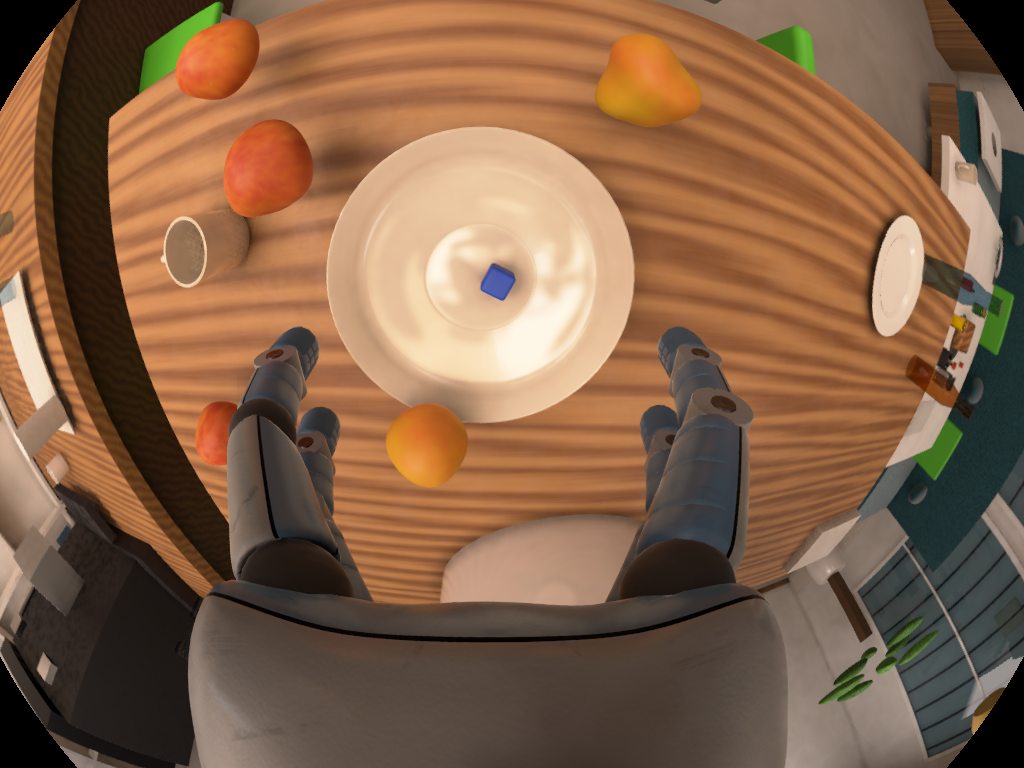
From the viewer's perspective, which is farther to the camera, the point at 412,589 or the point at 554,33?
the point at 412,589

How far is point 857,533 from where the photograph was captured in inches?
96.46

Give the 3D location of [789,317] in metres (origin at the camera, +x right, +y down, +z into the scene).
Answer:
(0.436, -0.104, 0.422)

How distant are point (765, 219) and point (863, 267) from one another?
0.944 ft

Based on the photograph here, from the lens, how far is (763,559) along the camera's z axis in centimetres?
84.0

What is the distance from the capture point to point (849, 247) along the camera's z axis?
14.04 inches

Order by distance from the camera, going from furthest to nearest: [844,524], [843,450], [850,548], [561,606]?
1. [850,548]
2. [844,524]
3. [843,450]
4. [561,606]

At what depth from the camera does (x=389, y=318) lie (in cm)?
38.4

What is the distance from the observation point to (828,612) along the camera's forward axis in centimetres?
251.4

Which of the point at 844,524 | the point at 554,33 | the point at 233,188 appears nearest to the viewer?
the point at 233,188

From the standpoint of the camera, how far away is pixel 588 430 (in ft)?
1.654

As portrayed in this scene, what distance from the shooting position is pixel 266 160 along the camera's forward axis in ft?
0.607

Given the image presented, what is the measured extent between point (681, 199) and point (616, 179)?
0.086 m

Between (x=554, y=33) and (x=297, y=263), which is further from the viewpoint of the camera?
(x=297, y=263)

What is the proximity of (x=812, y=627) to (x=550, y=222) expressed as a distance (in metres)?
5.922

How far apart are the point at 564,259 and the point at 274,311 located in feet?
1.235

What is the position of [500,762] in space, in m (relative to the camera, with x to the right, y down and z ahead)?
(-0.001, 0.030, 0.016)

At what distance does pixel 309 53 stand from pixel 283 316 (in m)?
0.343

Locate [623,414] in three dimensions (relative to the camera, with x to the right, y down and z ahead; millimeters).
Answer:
(163, 45, 493)

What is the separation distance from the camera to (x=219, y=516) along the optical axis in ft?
3.614

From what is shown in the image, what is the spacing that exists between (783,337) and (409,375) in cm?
56.2

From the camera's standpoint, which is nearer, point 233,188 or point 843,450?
point 233,188

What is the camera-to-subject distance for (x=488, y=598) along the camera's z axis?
1.632ft
